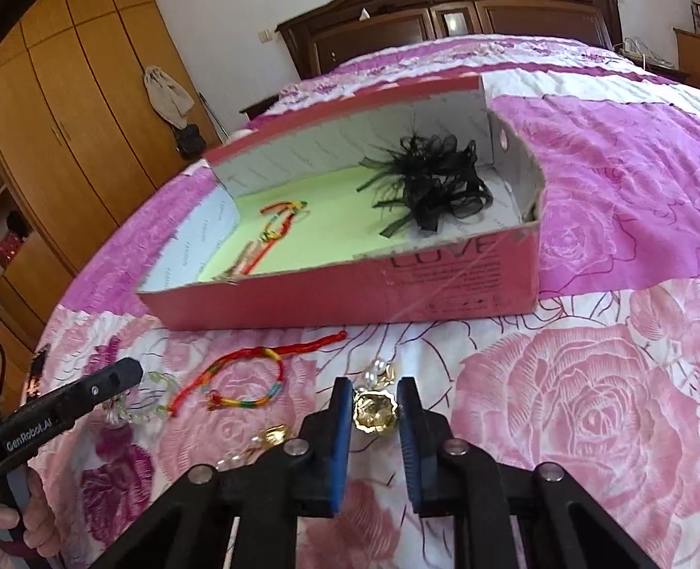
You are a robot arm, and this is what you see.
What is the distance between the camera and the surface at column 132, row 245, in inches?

Close to 17.3 inches.

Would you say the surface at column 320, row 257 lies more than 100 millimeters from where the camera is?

yes

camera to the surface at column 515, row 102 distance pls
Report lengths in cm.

Its depth is about 35.6 centimeters.

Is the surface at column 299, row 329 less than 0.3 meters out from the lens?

yes

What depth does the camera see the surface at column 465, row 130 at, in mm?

Approximately 217 millimeters.

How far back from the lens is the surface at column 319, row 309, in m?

About 0.159 meters.

